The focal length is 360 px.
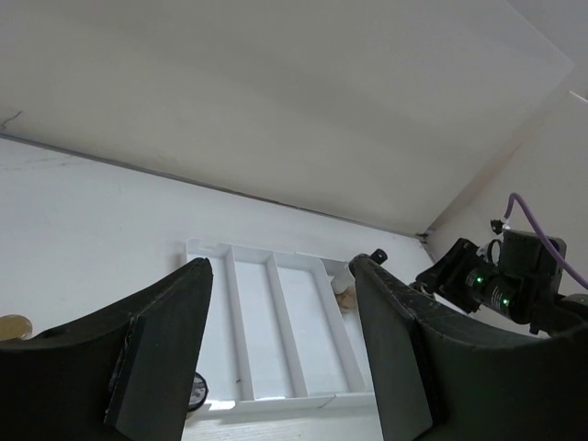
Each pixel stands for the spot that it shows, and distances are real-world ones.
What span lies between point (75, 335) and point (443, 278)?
0.576 metres

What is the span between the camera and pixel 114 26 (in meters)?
0.532

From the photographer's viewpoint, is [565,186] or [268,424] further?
[565,186]

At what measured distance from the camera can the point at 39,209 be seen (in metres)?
0.523

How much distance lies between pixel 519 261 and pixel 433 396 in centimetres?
47.7

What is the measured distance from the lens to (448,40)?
2.243ft

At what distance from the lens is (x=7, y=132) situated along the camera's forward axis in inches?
23.55

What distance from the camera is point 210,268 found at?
152 mm

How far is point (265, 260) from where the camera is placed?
661 millimetres

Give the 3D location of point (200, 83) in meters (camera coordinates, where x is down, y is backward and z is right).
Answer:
(-0.248, -0.623, -0.167)

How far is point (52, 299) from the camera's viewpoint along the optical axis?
44.4cm

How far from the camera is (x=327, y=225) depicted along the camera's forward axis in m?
0.872

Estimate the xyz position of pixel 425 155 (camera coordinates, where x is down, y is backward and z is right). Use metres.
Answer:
(-0.172, -0.882, 0.318)

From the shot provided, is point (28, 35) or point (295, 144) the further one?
point (295, 144)

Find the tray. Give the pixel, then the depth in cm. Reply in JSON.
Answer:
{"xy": [216, 322], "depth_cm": 53.2}

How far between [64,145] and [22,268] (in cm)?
27.9

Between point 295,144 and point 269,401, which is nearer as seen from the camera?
point 269,401

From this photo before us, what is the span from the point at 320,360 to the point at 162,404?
0.514 m
